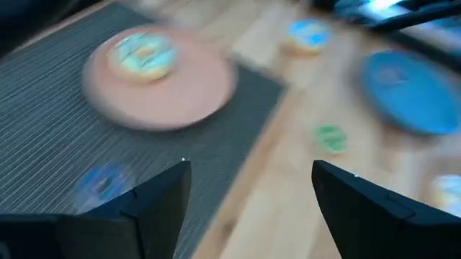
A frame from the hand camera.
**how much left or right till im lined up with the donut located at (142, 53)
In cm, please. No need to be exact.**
14 centimeters left.

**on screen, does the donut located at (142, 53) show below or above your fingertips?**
Above.

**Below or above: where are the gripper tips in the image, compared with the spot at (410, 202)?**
Above.

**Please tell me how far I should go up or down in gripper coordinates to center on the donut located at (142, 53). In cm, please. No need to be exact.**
5 centimeters up.

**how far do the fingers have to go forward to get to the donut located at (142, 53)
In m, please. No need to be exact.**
Approx. 0.25 meters.

